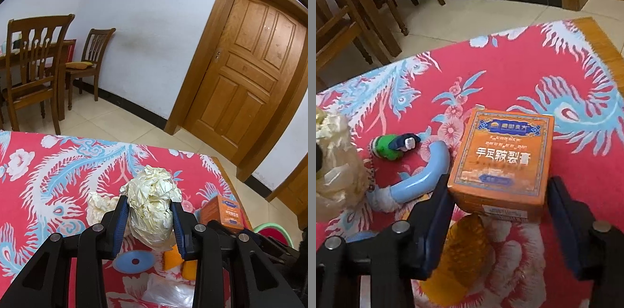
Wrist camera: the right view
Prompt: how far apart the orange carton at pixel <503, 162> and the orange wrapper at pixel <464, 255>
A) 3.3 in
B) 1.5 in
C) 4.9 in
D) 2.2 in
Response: D

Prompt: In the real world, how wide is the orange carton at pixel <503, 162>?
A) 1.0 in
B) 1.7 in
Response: B

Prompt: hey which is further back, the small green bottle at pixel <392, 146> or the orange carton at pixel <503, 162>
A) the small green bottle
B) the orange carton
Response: A

